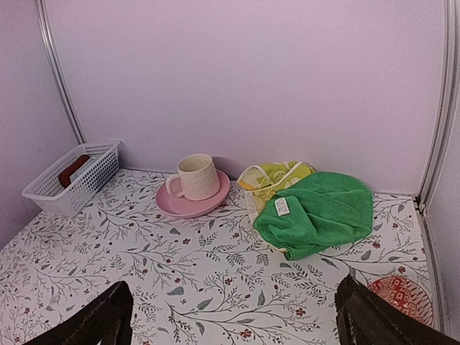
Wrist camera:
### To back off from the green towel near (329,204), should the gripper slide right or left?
left

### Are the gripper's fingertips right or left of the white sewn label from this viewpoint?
left

